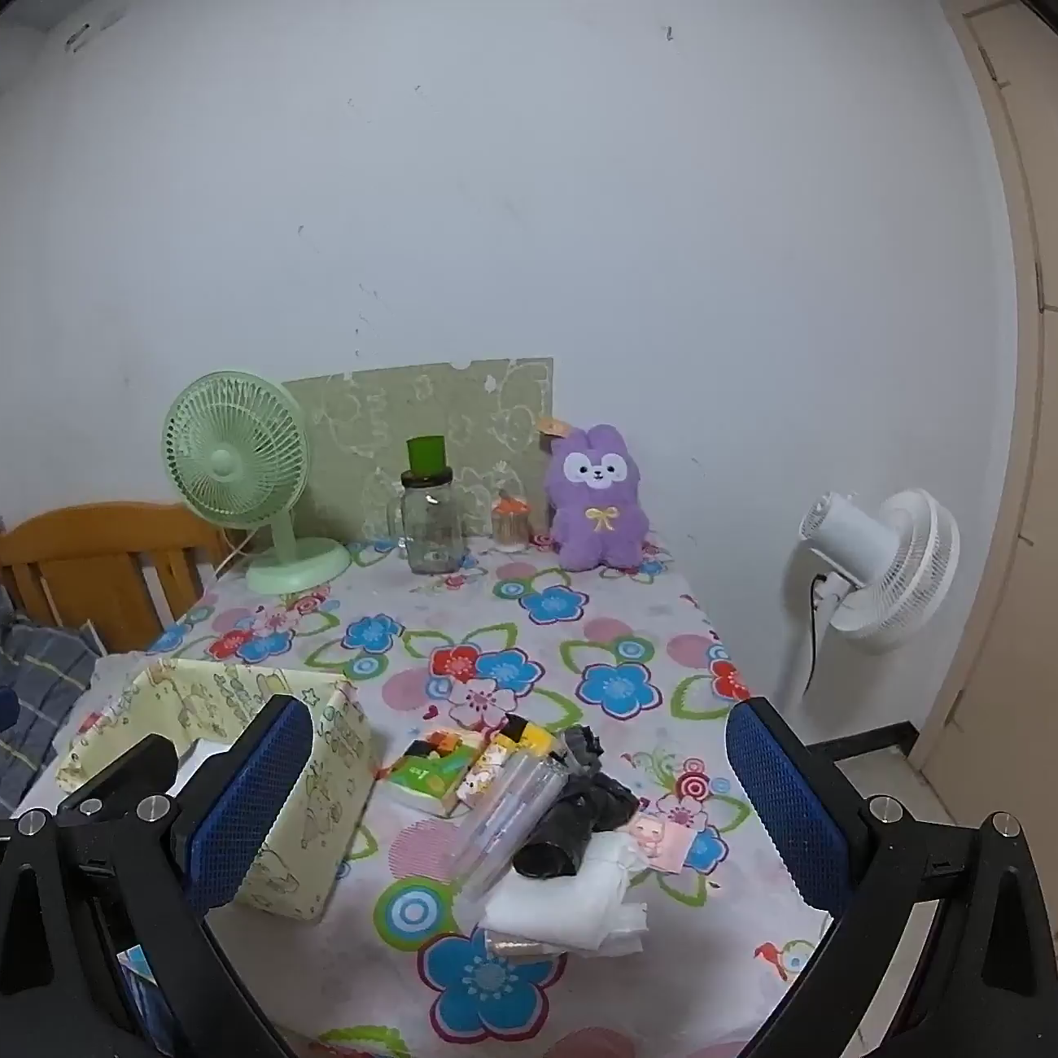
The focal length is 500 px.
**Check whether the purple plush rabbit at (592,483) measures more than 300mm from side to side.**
No.

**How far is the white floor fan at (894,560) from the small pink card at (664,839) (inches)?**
24.0in.

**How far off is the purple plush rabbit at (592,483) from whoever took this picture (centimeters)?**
68.2cm.

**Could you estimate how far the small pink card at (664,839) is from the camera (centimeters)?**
28.9cm.

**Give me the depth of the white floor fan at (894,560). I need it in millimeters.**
614mm.

